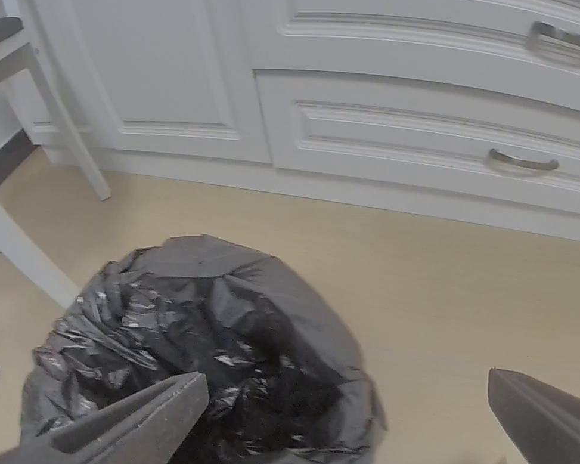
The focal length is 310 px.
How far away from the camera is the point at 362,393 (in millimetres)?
154

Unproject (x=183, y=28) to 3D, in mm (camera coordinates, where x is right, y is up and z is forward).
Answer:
(-162, 287, 390)

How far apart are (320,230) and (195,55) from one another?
34.9cm

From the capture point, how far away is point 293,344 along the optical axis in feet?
0.588

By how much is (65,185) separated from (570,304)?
116.8 centimetres

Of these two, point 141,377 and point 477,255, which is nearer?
point 141,377

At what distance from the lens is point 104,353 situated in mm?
206

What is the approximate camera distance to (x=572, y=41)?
209 mm

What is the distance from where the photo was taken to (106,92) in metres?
0.533

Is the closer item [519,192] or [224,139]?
[519,192]

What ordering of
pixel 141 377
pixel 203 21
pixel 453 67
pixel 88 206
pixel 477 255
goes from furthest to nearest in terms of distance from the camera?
pixel 88 206
pixel 477 255
pixel 203 21
pixel 453 67
pixel 141 377

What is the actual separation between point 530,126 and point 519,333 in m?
0.296

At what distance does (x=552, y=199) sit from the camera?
0.381m

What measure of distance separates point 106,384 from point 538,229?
643 millimetres

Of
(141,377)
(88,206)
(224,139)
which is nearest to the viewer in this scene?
(141,377)

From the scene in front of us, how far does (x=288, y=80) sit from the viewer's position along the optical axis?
40.3 centimetres

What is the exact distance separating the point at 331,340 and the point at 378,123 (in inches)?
13.30

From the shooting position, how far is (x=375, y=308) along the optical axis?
1.425 ft

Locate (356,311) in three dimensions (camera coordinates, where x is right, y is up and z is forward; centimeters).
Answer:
(9.6, -11.7, 43.7)

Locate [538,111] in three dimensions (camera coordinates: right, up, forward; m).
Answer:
(0.311, 0.154, 0.298)

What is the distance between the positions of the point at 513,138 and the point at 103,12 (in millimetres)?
657

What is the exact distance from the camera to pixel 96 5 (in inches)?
15.41

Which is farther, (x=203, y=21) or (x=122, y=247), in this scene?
(x=122, y=247)
